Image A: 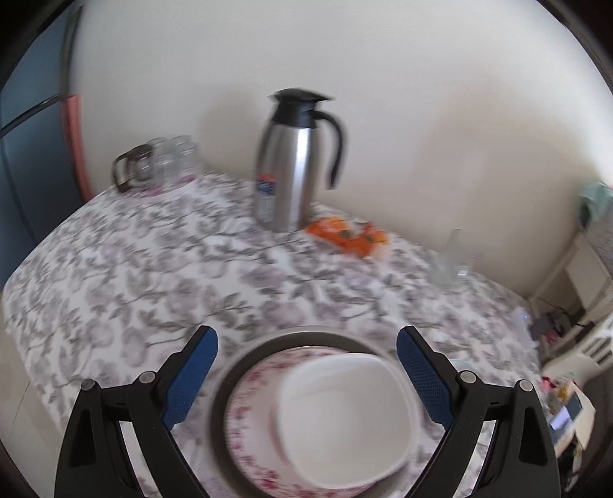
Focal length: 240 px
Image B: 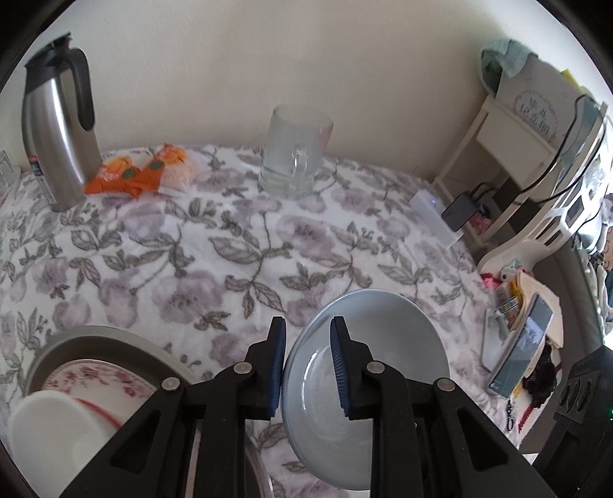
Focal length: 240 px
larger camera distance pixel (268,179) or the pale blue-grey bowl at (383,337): pixel (268,179)
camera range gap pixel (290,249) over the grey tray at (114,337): 154 millimetres
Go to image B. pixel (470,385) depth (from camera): 232 millimetres
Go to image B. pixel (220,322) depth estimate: 212 millimetres
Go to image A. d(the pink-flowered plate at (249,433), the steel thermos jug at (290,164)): 392 millimetres
